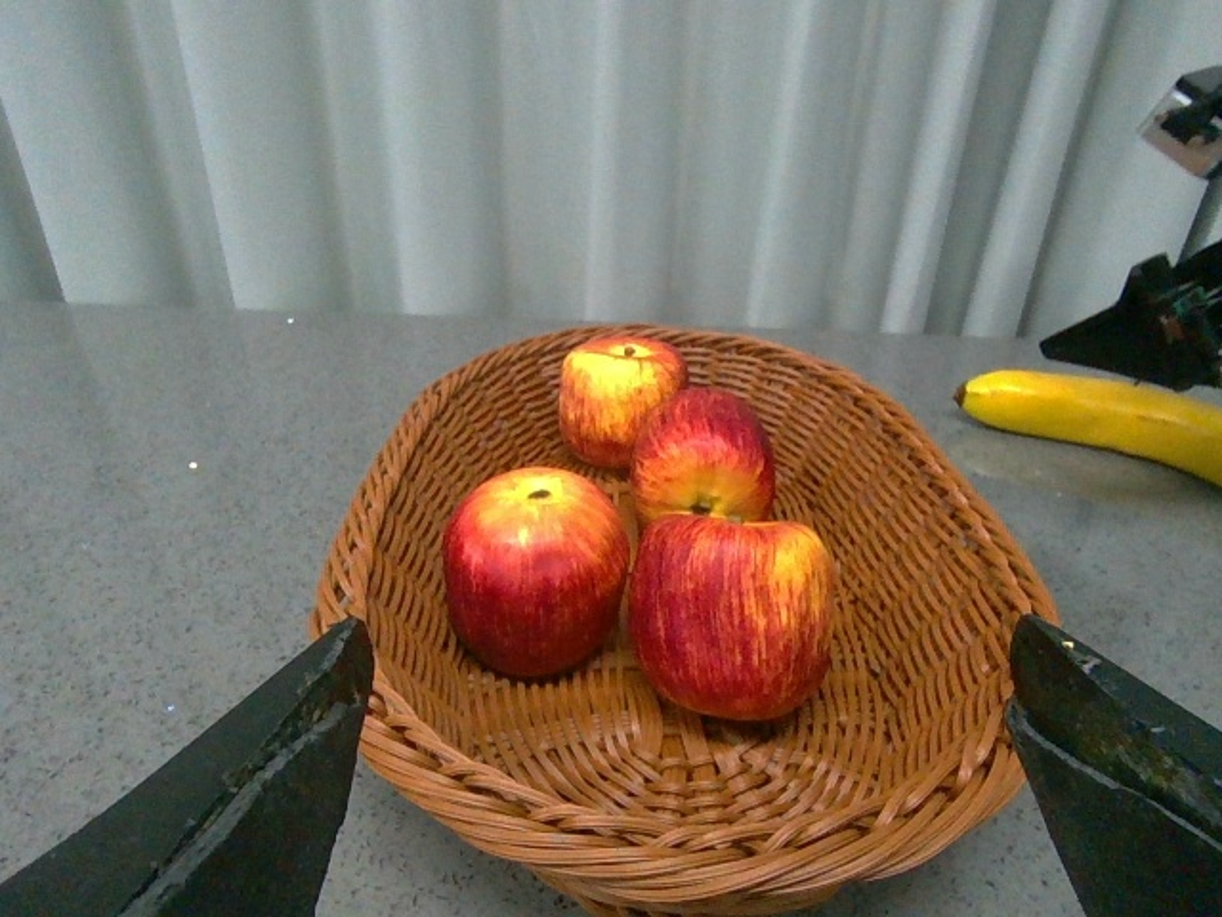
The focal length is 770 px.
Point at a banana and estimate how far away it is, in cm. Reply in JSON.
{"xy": [1142, 421], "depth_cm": 45.9}
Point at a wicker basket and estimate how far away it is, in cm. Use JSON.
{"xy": [791, 830], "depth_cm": 16.1}
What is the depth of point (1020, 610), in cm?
23.7
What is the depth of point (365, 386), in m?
0.53
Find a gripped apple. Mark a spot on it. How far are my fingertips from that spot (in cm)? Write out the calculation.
Where the fingertips would meet: at (677, 630), depth ≈ 10.2 cm
Gripped apple: at (537, 539), depth ≈ 25.6 cm
Ahead = object depth − fingertip depth = 25.6 − 10.2 = 15.4 cm
Right of the fingertips ≈ -3.3 cm
Down from the fingertips ≈ 0.2 cm
Distance = √(ahead² + right² + down²) = √(15.4² + (-3.3)² + 0.2²) = 15.8 cm
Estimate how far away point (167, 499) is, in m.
0.40
